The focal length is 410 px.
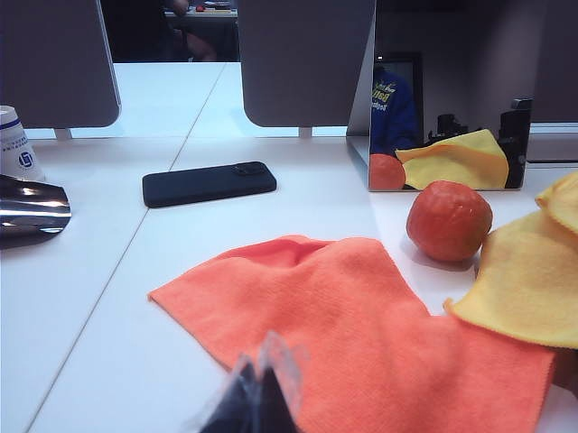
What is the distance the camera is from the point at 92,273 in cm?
37.0

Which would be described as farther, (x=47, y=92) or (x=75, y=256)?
(x=47, y=92)

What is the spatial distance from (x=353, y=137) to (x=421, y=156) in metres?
0.189

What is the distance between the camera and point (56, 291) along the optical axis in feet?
1.143

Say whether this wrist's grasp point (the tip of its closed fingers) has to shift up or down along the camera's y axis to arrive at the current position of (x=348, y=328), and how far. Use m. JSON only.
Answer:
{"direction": "down", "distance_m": 0.031}

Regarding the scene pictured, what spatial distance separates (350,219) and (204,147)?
0.307 m

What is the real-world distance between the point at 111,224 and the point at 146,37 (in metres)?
3.033

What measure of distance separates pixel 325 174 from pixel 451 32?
22.5 centimetres

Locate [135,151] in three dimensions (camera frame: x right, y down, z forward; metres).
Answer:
(-0.250, -0.103, 0.636)

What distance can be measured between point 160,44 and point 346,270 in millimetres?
3267

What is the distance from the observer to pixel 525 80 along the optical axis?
487 mm

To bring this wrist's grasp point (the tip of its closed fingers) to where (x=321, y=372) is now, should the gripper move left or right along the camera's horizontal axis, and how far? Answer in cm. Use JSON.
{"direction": "right", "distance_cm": 2.4}

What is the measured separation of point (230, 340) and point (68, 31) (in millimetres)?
550

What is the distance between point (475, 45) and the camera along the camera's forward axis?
1.564 feet

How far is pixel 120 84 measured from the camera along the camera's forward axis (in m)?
1.035

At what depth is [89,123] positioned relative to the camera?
66.6cm

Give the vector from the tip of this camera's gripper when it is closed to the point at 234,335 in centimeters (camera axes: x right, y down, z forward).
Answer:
(-3.5, 4.6, 19.8)

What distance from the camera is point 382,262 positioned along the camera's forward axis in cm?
31.0

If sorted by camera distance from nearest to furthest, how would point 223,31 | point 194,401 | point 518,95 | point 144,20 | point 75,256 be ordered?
point 194,401 → point 75,256 → point 518,95 → point 144,20 → point 223,31

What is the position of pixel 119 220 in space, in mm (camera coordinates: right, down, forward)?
(-195, 3, 453)

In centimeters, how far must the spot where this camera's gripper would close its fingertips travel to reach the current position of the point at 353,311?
17.5

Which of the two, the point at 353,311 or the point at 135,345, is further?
the point at 135,345

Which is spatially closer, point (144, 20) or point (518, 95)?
point (518, 95)

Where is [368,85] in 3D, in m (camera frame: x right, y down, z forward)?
(0.097, -0.178, 0.551)

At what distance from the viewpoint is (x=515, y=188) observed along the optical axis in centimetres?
52.0

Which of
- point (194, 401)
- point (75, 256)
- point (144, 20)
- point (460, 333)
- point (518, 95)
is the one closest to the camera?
point (194, 401)

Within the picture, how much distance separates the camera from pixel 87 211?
1.542ft
